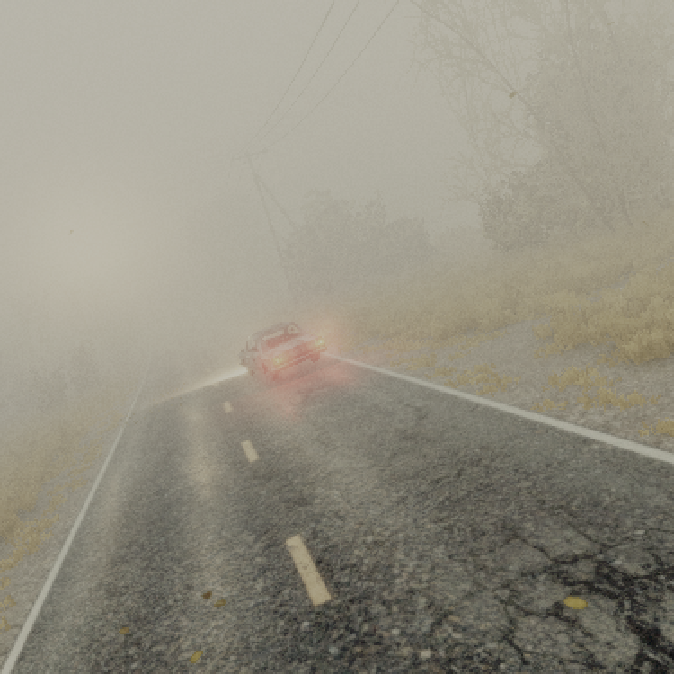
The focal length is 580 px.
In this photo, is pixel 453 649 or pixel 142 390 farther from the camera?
pixel 142 390

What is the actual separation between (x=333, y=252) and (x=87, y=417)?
19840 millimetres

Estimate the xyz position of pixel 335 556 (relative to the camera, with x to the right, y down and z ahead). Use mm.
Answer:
(-66, 2283, 6032)

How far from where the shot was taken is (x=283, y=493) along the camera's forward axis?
816 centimetres

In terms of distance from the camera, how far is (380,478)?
759 cm

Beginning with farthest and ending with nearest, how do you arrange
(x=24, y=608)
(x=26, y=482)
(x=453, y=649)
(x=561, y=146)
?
1. (x=561, y=146)
2. (x=26, y=482)
3. (x=24, y=608)
4. (x=453, y=649)

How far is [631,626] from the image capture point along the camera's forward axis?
13.4ft

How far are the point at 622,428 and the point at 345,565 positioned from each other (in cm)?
374

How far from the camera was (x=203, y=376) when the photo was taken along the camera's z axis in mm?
23520

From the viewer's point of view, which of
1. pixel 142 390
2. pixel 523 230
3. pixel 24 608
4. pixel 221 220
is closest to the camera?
pixel 24 608

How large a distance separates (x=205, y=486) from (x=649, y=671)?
7267mm

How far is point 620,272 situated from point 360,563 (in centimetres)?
1333

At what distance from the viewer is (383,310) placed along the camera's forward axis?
68.9 feet

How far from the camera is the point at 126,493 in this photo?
11.1 meters

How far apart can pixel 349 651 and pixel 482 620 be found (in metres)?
1.04

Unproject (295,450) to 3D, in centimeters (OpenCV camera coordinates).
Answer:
(-78, 195, 988)

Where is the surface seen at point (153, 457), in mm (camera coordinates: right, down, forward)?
(-4424, 2880, 13155)

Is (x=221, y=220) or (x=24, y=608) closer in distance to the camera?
(x=24, y=608)

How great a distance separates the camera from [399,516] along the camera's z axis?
6448 millimetres

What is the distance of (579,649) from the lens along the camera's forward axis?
3990 mm

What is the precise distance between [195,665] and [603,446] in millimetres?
4794

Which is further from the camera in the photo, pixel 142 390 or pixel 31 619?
pixel 142 390
